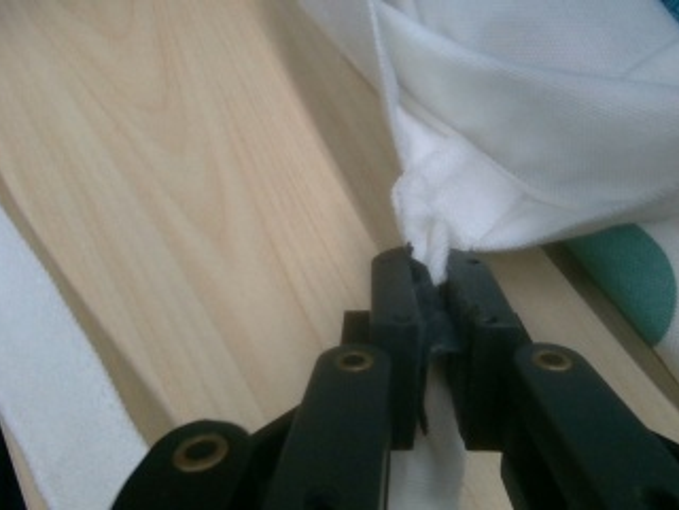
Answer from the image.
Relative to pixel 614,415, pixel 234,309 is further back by 7.5 cm.
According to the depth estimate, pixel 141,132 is 14.6 cm from the camera.
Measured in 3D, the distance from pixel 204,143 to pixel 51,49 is 6.2 cm.
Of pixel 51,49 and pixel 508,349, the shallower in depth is pixel 508,349.
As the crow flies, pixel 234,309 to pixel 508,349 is 8.0 cm.
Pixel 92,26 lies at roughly 15.9 cm from the camera.
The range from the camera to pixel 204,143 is 14.4 cm.
